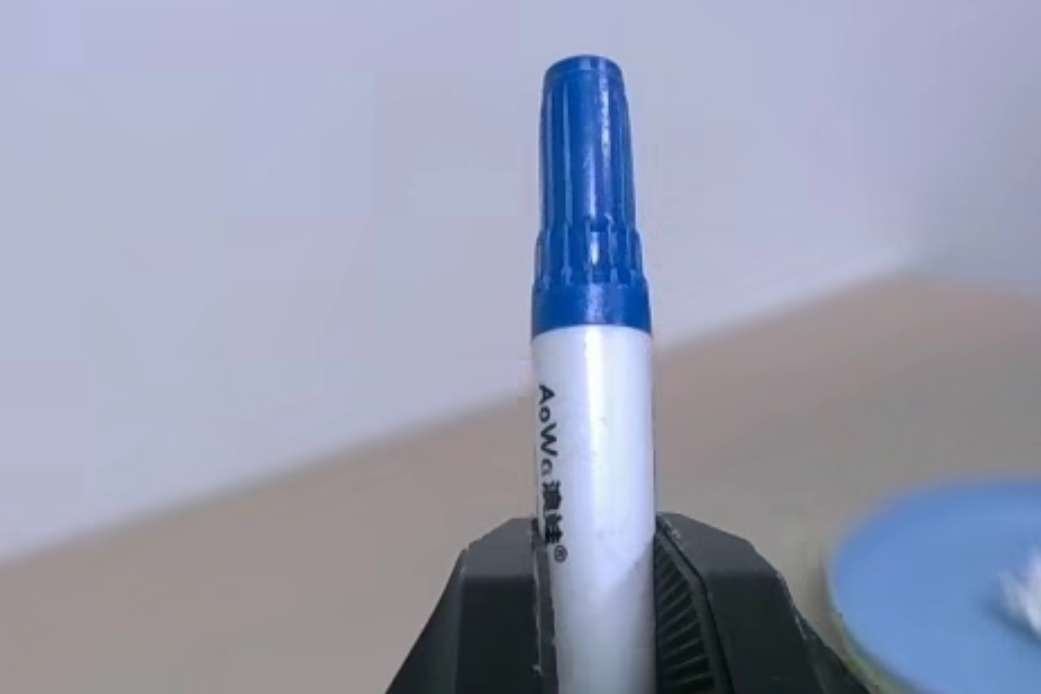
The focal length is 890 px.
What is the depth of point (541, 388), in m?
0.100
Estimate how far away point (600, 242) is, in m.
0.100
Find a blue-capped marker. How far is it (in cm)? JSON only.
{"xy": [591, 289], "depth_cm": 9.9}
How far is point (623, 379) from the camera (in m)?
0.097
